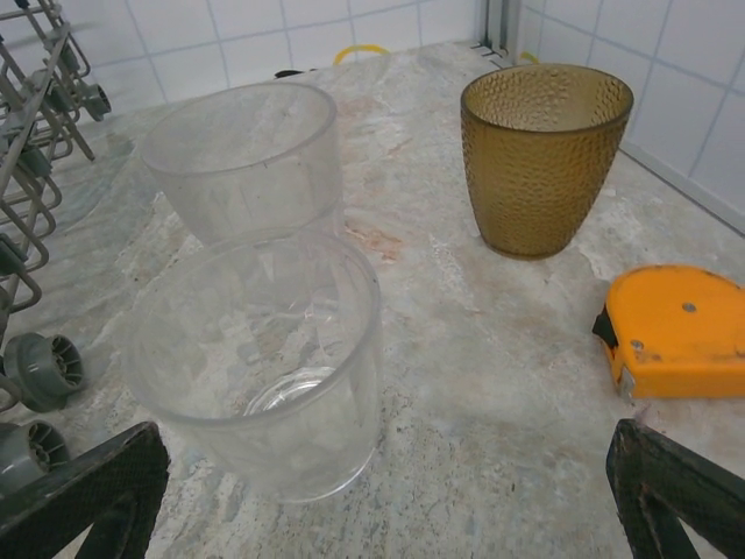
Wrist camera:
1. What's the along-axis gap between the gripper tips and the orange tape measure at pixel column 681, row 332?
79 millimeters
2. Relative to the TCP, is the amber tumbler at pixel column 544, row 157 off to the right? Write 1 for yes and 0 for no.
1
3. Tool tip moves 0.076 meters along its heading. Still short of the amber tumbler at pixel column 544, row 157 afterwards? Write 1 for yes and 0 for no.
1
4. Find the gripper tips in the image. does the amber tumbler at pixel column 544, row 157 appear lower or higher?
higher
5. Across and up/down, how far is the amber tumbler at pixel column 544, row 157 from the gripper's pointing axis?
right 65 millimeters, then up 37 millimeters
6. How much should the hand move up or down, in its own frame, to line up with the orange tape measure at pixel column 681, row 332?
down 21 millimeters
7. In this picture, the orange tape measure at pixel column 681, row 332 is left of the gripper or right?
right
